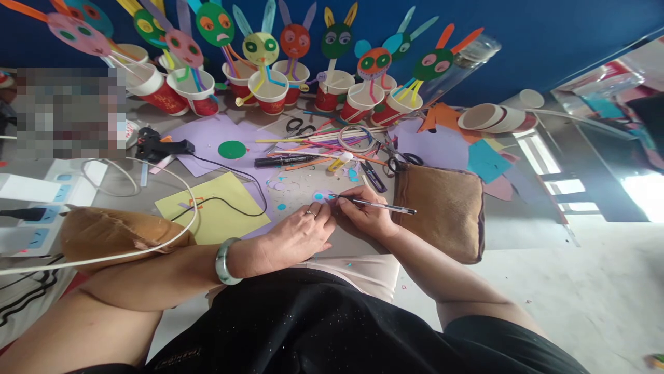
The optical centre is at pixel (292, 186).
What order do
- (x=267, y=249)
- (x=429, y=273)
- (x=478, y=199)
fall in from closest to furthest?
(x=267, y=249)
(x=429, y=273)
(x=478, y=199)

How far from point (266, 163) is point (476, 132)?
597mm

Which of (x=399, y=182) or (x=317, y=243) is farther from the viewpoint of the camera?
(x=399, y=182)

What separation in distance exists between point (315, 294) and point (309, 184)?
226mm

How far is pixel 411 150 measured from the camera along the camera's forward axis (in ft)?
1.255

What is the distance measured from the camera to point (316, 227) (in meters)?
0.240

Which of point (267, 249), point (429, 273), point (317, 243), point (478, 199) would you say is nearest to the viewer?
point (267, 249)

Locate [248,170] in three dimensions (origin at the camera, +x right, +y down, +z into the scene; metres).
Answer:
(-0.087, -0.043, 0.328)

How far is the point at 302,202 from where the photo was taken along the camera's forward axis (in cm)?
32.1

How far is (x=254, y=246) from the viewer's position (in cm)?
20.3

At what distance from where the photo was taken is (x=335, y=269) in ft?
1.365

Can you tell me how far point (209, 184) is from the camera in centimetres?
31.0

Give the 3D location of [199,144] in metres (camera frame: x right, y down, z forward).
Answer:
(-0.184, -0.109, 0.327)

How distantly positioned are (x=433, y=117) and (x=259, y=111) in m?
0.450

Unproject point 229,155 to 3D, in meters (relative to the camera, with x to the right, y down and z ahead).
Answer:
(-0.125, -0.083, 0.332)

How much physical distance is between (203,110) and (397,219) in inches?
18.73

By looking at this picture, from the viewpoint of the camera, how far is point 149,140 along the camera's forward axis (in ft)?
0.994

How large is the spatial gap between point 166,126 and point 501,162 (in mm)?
793

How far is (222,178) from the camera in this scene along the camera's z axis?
31.5 centimetres

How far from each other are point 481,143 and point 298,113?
18.93 inches

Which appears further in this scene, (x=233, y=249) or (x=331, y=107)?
(x=331, y=107)

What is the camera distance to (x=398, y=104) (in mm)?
339

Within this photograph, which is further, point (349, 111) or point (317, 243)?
point (349, 111)
